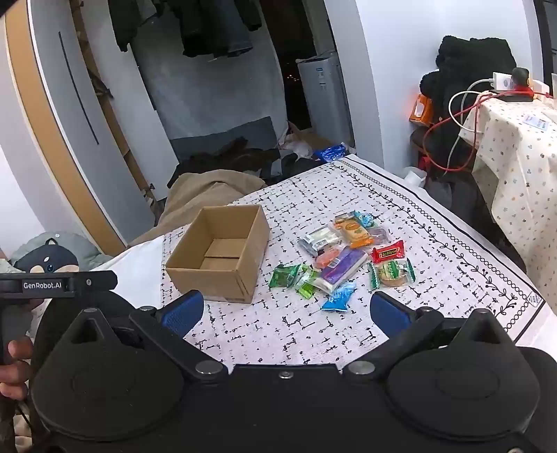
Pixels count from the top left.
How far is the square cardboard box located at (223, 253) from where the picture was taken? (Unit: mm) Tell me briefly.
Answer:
Looking through the camera, the square cardboard box located at (223, 253) is about 598 millimetres away.
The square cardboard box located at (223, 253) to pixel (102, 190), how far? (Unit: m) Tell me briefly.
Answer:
The Euclidean distance from the square cardboard box located at (223, 253) to pixel (102, 190) measures 0.916 metres.
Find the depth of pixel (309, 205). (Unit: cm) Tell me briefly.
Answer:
From the viewpoint of this photo, pixel (309, 205) is 67.9 centimetres away.
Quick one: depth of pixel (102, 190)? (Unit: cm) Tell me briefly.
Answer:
In this image, the depth of pixel (102, 190) is roughly 104.0 centimetres.
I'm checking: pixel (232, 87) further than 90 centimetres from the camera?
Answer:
Yes.
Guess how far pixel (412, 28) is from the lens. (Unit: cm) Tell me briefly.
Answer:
From where the picture was taken, pixel (412, 28) is about 78.0 centimetres away.
